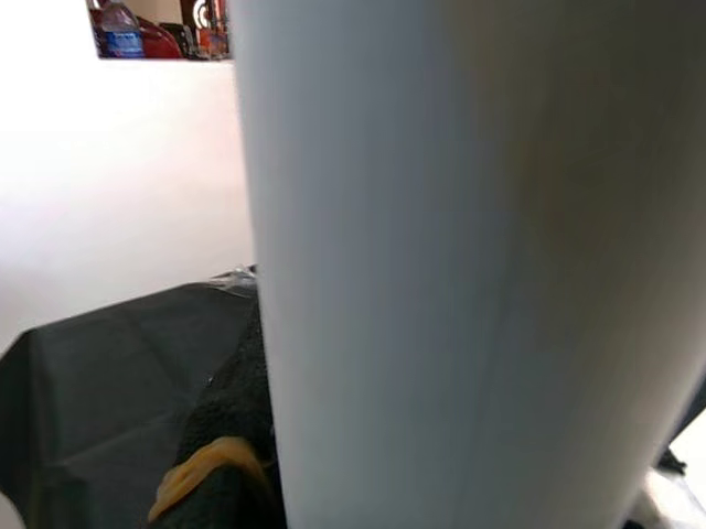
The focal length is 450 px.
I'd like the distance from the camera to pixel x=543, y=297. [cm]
The camera is 4.7 centimetres from pixel x=543, y=297.
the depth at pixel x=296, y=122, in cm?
Maybe 4.8 centimetres.
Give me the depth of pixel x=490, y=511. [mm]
Around 62 millimetres.
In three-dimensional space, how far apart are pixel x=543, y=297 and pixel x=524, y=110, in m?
roughly 0.020 metres
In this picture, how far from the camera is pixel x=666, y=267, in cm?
4.8 centimetres from the camera.
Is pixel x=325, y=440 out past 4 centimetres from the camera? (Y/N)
Y
